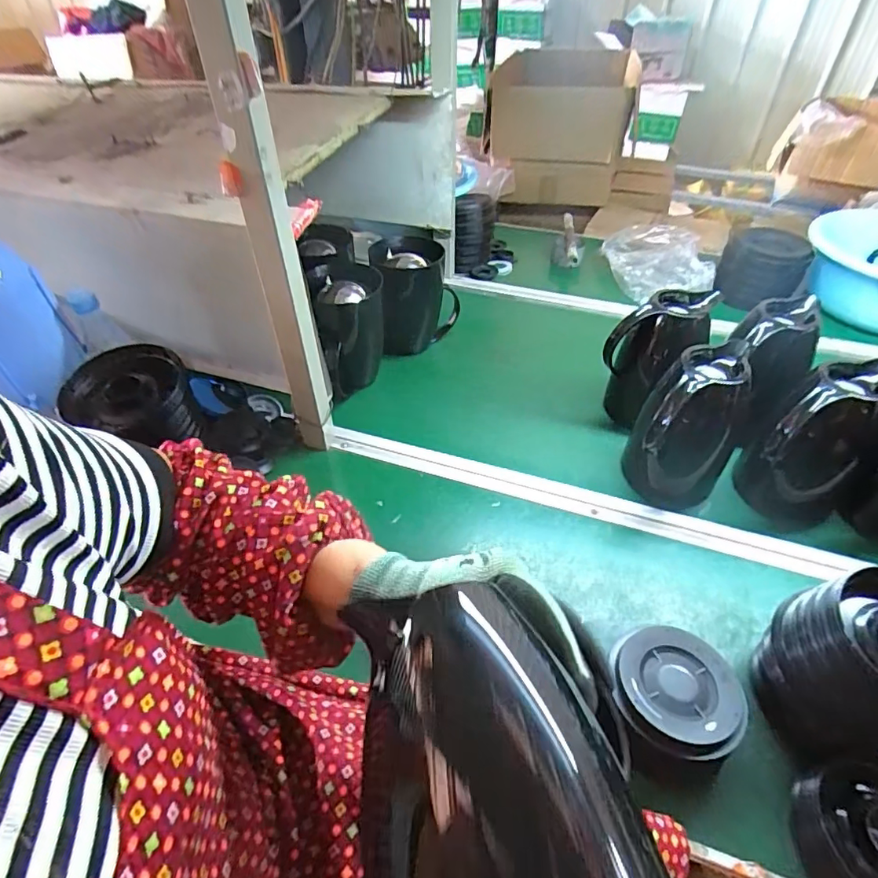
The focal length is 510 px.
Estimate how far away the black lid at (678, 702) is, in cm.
48.1
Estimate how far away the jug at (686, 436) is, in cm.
68.0
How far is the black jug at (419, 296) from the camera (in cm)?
93.2
